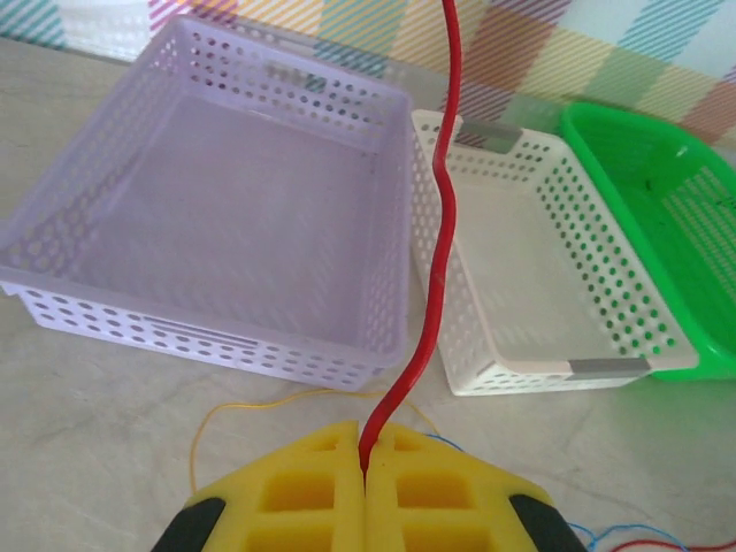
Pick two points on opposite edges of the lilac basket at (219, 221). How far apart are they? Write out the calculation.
Actual span ≈ 25.1 cm
Opposite edges: (58, 160), (408, 233)
Span in the image = sqrt((408 - 58)^2 + (233 - 160)^2) = 358 px
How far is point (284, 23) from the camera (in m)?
0.492
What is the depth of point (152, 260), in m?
0.368
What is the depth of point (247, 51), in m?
0.466
